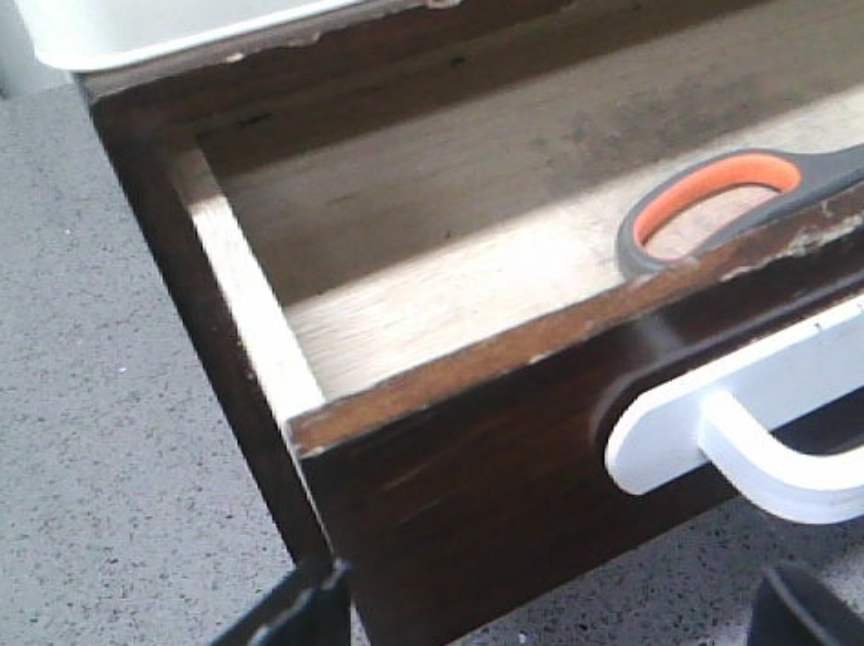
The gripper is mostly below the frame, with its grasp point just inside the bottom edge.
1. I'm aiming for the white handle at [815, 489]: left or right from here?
I'd say right.
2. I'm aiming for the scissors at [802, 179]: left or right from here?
I'd say right.
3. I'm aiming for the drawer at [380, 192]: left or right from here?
I'd say left.
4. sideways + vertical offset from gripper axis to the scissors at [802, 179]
The gripper should go 8.6 cm right and 2.6 cm up.
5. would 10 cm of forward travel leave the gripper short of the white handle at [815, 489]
no
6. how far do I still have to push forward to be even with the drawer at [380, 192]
About 21.6 cm, forward only.
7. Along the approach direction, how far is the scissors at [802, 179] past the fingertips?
Around 20.0 cm forward.
